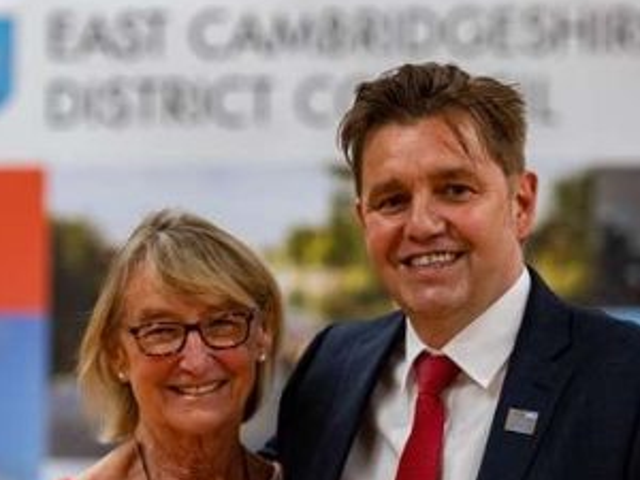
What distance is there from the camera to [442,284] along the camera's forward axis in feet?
7.48

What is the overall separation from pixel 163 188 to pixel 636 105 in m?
1.62

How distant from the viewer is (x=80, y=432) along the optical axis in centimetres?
620

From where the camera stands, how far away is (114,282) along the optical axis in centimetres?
246

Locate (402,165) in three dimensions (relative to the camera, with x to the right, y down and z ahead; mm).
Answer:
(101, -92, 2251)

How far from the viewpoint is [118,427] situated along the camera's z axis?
2567 mm

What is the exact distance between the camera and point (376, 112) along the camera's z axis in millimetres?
2280

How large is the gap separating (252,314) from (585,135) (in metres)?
3.72

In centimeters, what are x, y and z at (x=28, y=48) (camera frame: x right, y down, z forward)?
(-99, -65, 624)

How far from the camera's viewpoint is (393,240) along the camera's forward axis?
2.27 metres

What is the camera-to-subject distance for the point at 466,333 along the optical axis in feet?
7.66

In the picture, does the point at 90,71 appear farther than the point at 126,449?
Yes

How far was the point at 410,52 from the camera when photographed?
20.1ft

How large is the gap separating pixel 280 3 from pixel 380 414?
3.90 metres

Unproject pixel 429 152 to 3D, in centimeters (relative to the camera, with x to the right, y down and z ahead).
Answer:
(14, -11, 224)

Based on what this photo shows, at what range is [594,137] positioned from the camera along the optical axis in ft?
19.8

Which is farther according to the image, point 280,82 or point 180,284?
point 280,82

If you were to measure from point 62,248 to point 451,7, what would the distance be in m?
1.55

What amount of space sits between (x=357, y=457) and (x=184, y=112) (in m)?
3.91

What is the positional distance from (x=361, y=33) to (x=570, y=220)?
94cm

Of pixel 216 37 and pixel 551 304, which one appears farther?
pixel 216 37
